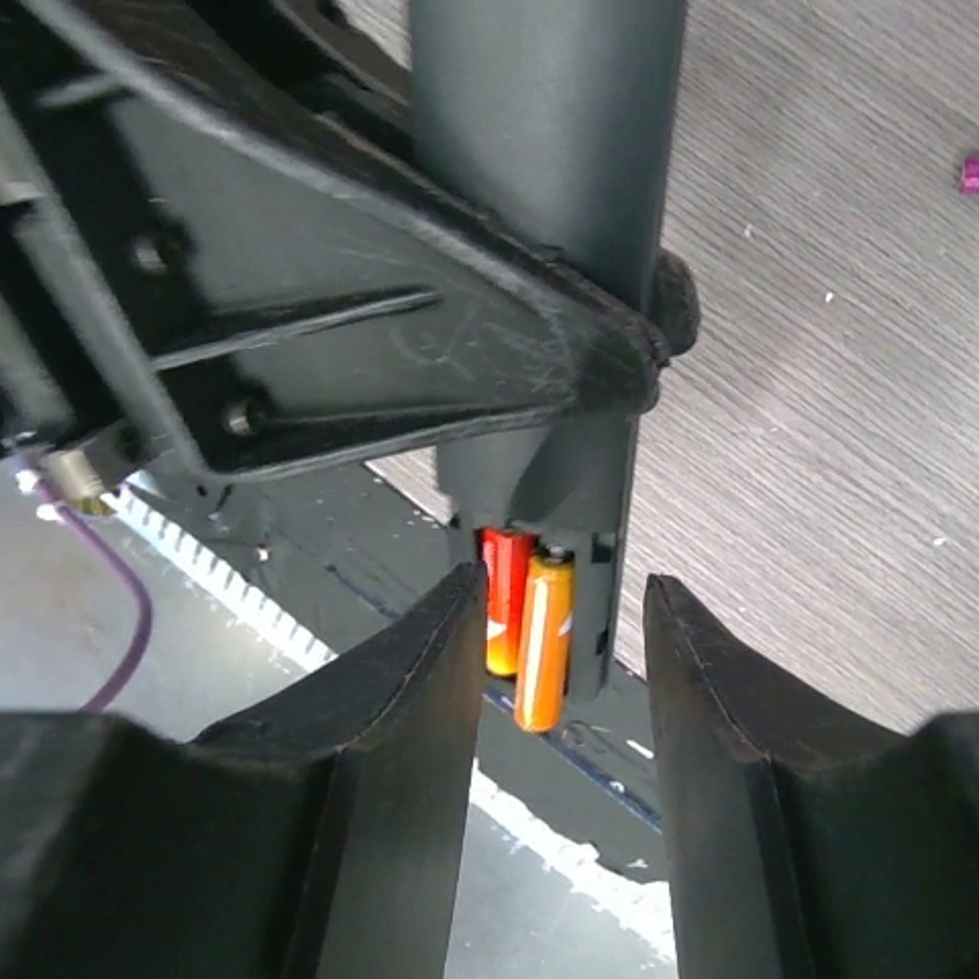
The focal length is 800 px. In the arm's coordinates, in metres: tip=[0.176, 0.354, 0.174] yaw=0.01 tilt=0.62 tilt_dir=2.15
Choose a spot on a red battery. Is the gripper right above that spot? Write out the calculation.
Red battery: at (506, 602)
Spot straight below the gripper: (582, 563)
Gap right in the picture ≈ -0.016 m
Gap up in the picture ≈ -0.012 m
Picture right, in the arm's axes = (cos(yaw), sin(yaw)) = (cos(0.01), sin(0.01)) = (1.000, 0.010)
Picture up, in the arm's axes = (-sin(yaw), cos(yaw)) = (-0.010, 1.000)
Move = gap right × picture right + gap up × picture up = -0.016 × (1.000, 0.010) + (-0.012) × (-0.010, 1.000) = (-0.016, -0.012) m
Goal = tip + move = (0.176, 0.354) + (-0.016, -0.012) = (0.160, 0.342) m
Distance to move = √((-0.016)² + (-0.012)²) = 0.02000 m
Lined up (within 0.02 m)? 0.02000 ≥ 0.02, so no
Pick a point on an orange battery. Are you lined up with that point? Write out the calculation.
Orange battery: at (545, 643)
Spot straight below the gripper: (582, 563)
Gap right in the picture ≈ -0.007 m
Gap up in the picture ≈ -0.019 m
Picture right, in the arm's axes = (cos(yaw), sin(yaw)) = (cos(0.01), sin(0.01)) = (1.000, 0.010)
Picture up, in the arm's axes = (-sin(yaw), cos(yaw)) = (-0.010, 1.000)
Move = gap right × picture right + gap up × picture up = -0.007 × (1.000, 0.010) + (-0.019) × (-0.010, 1.000) = (-0.007, -0.019) m
Goal = tip + move = (0.176, 0.354) + (-0.007, -0.019) = (0.169, 0.335) m
Distance to move = √((-0.007)² + (-0.019)²) = 0.02025 m
Lined up (within 0.02 m)? 0.02025 ≥ 0.02, so no
